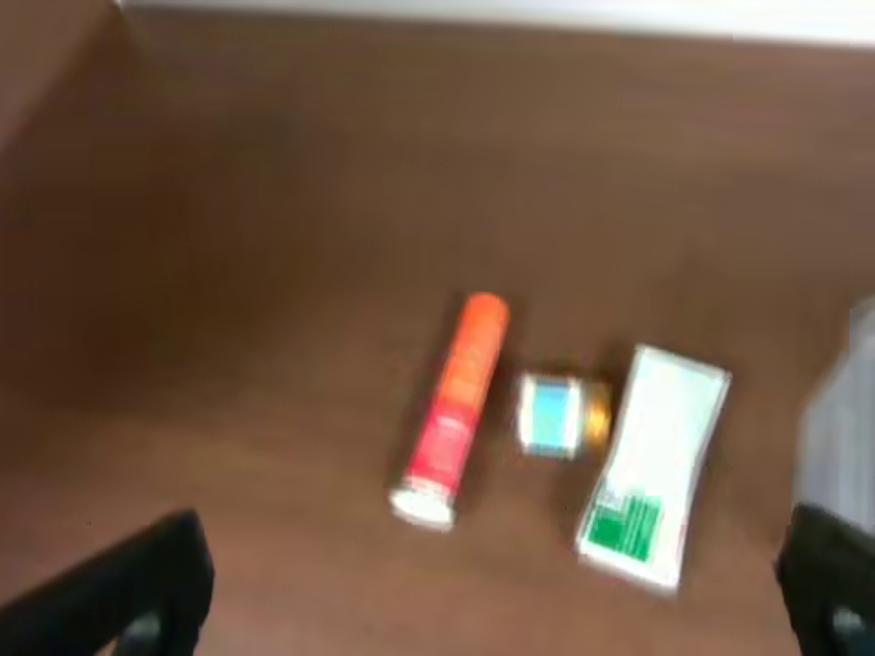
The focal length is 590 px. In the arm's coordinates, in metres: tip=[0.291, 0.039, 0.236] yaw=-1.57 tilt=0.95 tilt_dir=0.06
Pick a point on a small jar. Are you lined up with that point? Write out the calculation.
Small jar: at (553, 414)
Where the gripper would land if lowered straight down: (536, 610)
Error right in the picture ≈ 0.012 m
Error up in the picture ≈ 0.097 m
Picture right, in the arm's axes = (cos(yaw), sin(yaw)) = (cos(-1.57), sin(-1.57)) = (0.001, -1.000)
Picture up, in the arm's axes = (-sin(yaw), cos(yaw)) = (1.000, 0.001)
Move = error right * picture right + error up * picture up = 0.012 * (0.001, -1.000) + 0.097 * (1.000, 0.001) = (0.097, -0.012) m
New position = tip + move = (0.291, 0.039) + (0.097, -0.012) = (0.388, 0.027) m
Distance to move = sqrt(0.097^2 + (-0.012)^2) = 0.098 m
Lined up (within 0.02 m)? 0.098 >= 0.02, so no
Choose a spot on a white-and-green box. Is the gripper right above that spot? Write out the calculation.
White-and-green box: at (649, 467)
Where the gripper would land if lowered straight down: (536, 610)
Error right in the picture ≈ 0.063 m
Error up in the picture ≈ 0.068 m
Picture right, in the arm's axes = (cos(yaw), sin(yaw)) = (cos(-1.57), sin(-1.57)) = (0.001, -1.000)
Picture up, in the arm's axes = (-sin(yaw), cos(yaw)) = (1.000, 0.001)
Move = error right * picture right + error up * picture up = 0.063 * (0.001, -1.000) + 0.068 * (1.000, 0.001) = (0.068, -0.063) m
New position = tip + move = (0.291, 0.039) + (0.068, -0.063) = (0.359, -0.024) m
Distance to move = sqrt(0.068^2 + (-0.063)^2) = 0.093 m
Lined up (within 0.02 m)? 0.093 >= 0.02, so no
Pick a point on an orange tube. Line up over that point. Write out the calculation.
Orange tube: at (451, 434)
Where the gripper would land if lowered straight down: (536, 610)
Error right in the picture ≈ -0.045 m
Error up in the picture ≈ 0.089 m
Picture right, in the arm's axes = (cos(yaw), sin(yaw)) = (cos(-1.57), sin(-1.57)) = (0.001, -1.000)
Picture up, in the arm's axes = (-sin(yaw), cos(yaw)) = (1.000, 0.001)
Move = error right * picture right + error up * picture up = -0.045 * (0.001, -1.000) + 0.089 * (1.000, 0.001) = (0.089, 0.045) m
New position = tip + move = (0.291, 0.039) + (0.089, 0.045) = (0.380, 0.084) m
Distance to move = sqrt(0.089^2 + 0.045^2) = 0.100 m
Already lined up (within 0.02 m)? 0.100 >= 0.02, so no
